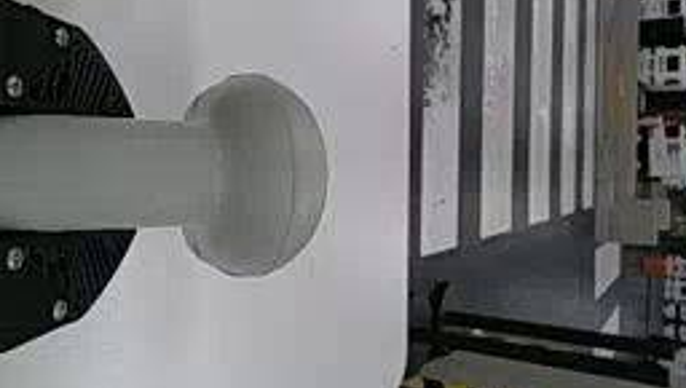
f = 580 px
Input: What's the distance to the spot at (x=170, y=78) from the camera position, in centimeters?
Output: About 30 cm.
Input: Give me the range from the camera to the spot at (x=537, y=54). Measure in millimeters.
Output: About 3873 mm.
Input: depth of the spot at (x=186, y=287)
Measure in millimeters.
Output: About 321 mm.
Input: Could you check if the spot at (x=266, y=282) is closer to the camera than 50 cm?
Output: Yes.
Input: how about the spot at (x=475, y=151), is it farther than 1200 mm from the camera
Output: Yes.
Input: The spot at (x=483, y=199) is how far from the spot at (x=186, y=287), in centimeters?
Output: About 287 cm.
